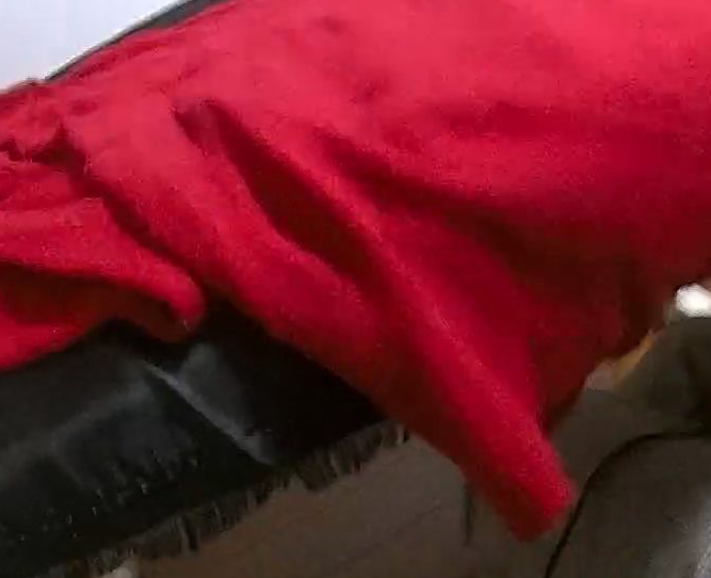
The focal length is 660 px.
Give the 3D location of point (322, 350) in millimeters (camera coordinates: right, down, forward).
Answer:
(-7, 13, 138)

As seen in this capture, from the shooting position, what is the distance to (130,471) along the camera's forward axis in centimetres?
12.3

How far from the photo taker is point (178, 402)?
0.435 feet

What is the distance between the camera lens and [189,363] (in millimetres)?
140

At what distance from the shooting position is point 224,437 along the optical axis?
12.7cm

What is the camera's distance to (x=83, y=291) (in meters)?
0.16

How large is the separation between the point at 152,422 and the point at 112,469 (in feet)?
0.04

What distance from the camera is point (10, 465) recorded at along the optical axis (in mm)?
126

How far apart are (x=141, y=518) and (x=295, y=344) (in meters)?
0.05

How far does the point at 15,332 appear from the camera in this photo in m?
0.16

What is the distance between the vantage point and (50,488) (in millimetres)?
122

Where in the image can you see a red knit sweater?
(434, 149)

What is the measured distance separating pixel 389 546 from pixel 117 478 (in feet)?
2.96

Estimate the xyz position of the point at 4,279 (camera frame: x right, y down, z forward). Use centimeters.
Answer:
(-9.7, -0.6, 16.8)
